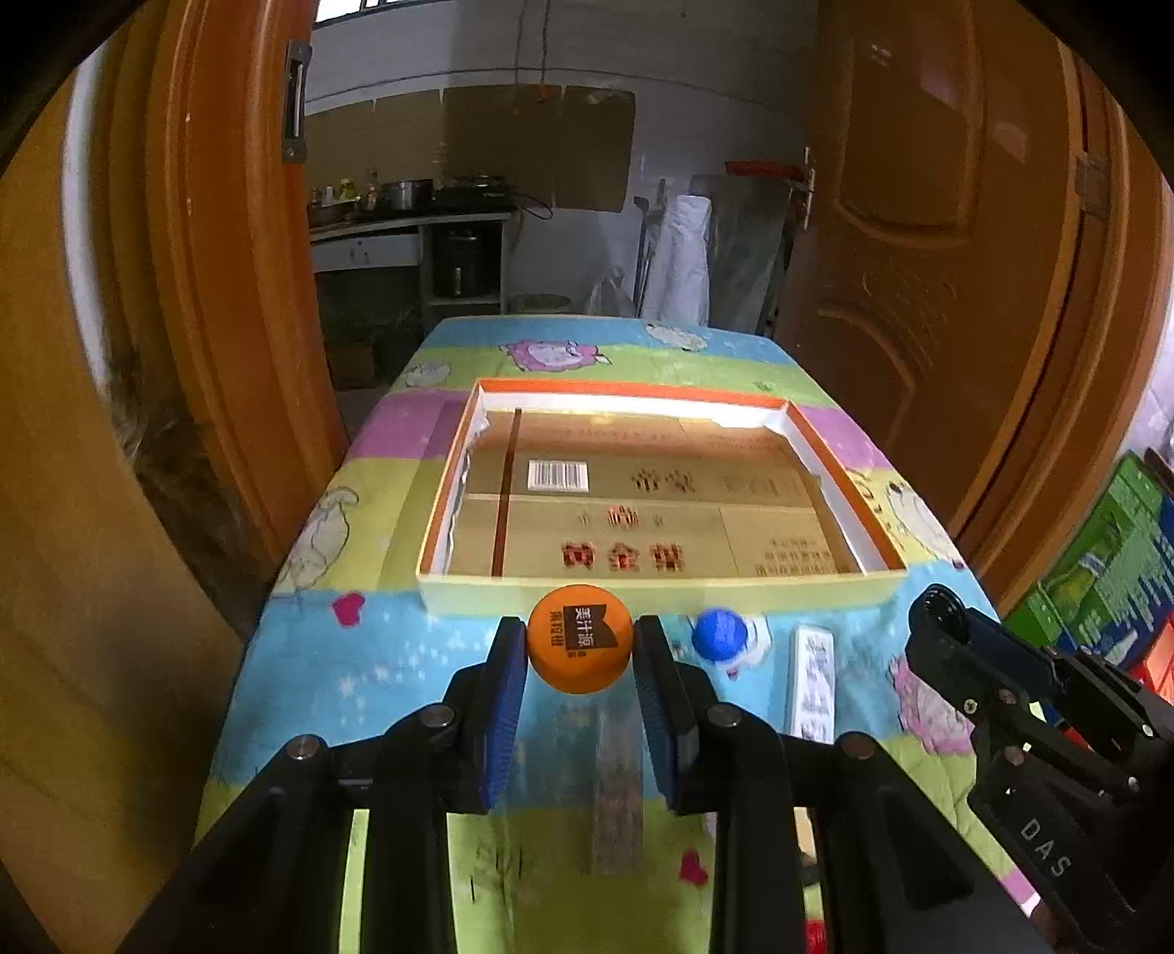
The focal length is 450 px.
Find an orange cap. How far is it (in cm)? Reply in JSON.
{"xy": [577, 630], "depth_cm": 11.9}
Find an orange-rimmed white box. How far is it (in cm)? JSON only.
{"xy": [548, 392], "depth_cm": 39.5}
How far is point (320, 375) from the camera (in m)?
0.296
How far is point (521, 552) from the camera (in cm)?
27.5
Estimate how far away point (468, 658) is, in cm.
21.8
